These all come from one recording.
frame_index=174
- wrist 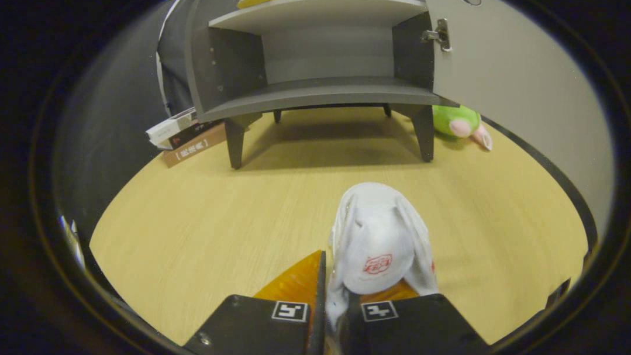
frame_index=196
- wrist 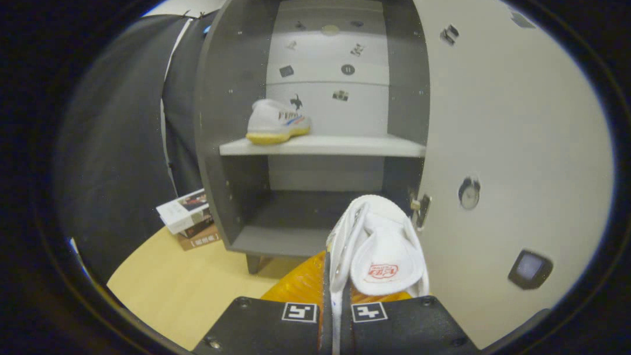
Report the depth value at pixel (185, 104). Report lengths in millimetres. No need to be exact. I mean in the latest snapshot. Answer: 708
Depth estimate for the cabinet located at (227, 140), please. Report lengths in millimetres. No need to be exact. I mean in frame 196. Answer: 318
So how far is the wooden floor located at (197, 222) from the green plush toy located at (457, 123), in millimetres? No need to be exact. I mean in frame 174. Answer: 485
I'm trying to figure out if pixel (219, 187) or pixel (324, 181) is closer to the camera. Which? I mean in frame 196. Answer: pixel (219, 187)
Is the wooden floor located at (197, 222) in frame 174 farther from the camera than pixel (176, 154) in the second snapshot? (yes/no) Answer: no
